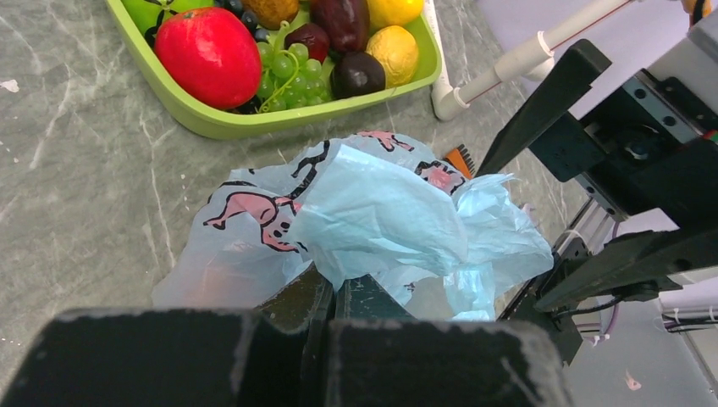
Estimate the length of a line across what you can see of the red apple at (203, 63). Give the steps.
True span ≈ 6.6 cm
Edge pixels: (178, 84), (245, 29)
Span in the image = √((245 - 178)² + (84 - 29)²) = 87 px
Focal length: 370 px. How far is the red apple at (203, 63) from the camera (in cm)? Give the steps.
Distance from the camera = focal length · true span / span in the image = 370 · 6.6 / 87 = 28.1 cm
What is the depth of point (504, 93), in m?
0.70
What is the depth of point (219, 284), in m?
0.21
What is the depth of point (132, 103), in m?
0.32
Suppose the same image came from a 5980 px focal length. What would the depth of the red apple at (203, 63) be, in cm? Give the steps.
Distance from the camera = focal length · true span / span in the image = 5980 · 6.6 / 87 = 453.7 cm
